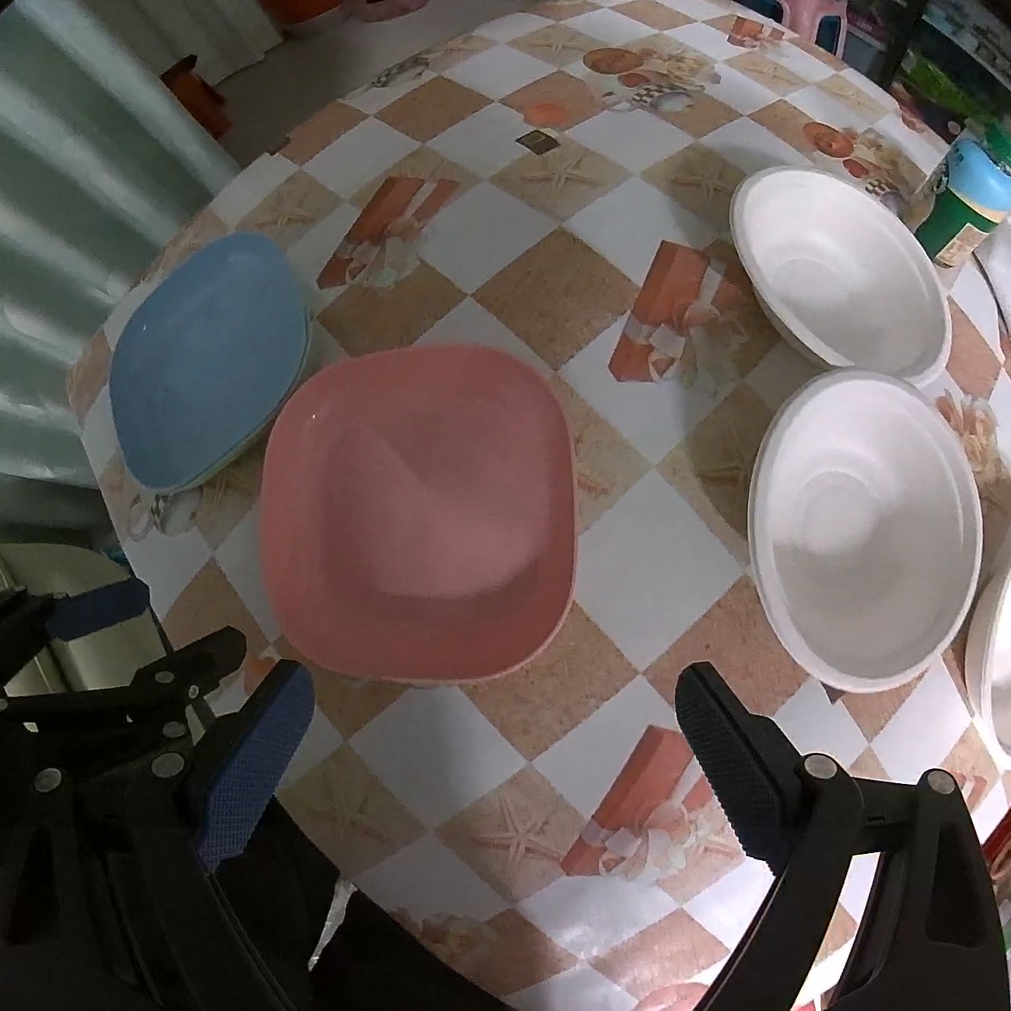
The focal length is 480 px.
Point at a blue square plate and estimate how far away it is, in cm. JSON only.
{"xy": [209, 358], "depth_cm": 23.6}
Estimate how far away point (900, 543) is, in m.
0.17
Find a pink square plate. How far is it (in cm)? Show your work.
Position in the image: (419, 514)
Opposite edges: (413, 346), (422, 684)
Size in pixels = √((422 − 413)² + (684 − 346)²) = 338 px
Actual size ≈ 14.1 cm
Distance from the camera = focal length × actual size ÷ size in pixels = 480 × 14.1 ÷ 338 = 20.0 cm
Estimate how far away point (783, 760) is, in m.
0.07
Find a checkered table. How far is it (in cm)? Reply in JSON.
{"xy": [645, 561], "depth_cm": 19.9}
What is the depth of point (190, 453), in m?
0.23
